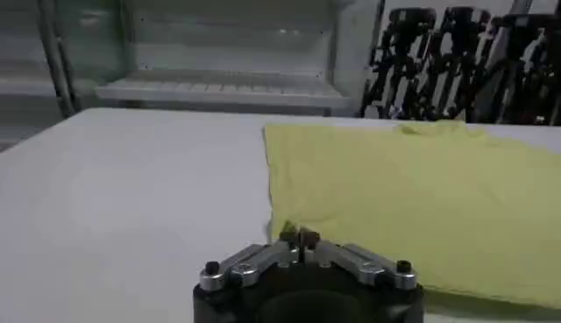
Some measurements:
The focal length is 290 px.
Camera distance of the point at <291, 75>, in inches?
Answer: 53.8 in or so.
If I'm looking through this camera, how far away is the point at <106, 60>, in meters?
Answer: I'd estimate 1.091 m.
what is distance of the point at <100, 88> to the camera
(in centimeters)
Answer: Close to 99.7 cm.
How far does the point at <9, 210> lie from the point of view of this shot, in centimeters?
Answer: 28.9 cm or so.
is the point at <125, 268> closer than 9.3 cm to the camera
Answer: No
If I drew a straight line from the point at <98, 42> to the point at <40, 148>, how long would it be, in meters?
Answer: Approximately 0.804 m.
